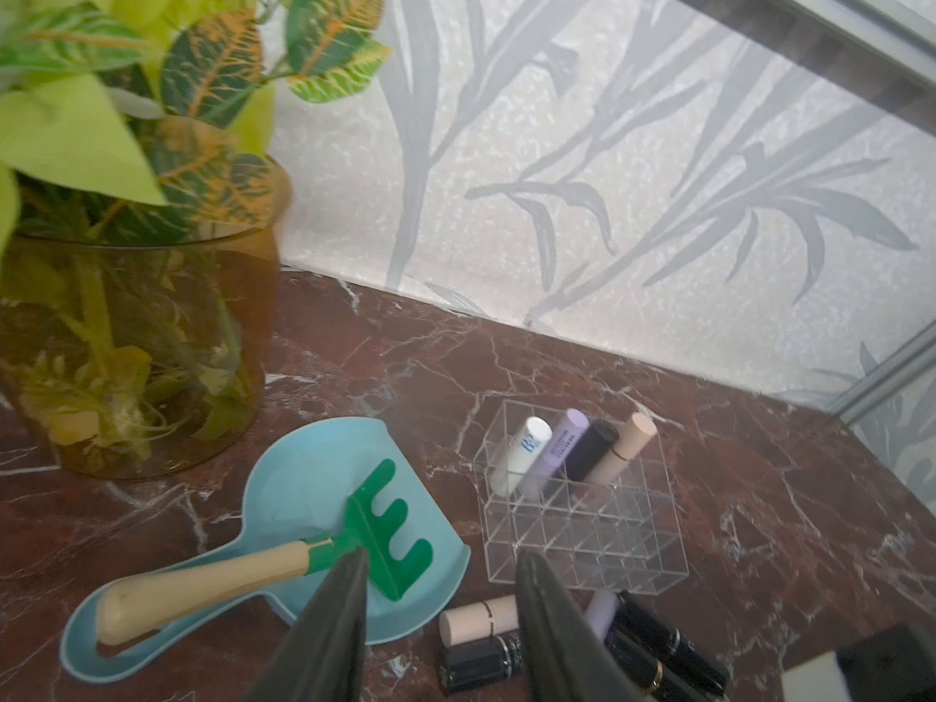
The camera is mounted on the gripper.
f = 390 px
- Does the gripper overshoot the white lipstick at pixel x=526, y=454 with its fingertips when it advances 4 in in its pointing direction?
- No
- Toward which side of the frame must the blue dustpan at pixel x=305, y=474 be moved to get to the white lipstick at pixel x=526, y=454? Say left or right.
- Right
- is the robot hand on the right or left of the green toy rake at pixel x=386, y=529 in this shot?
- Right
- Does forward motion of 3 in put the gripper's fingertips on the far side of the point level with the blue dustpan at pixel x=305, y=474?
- No
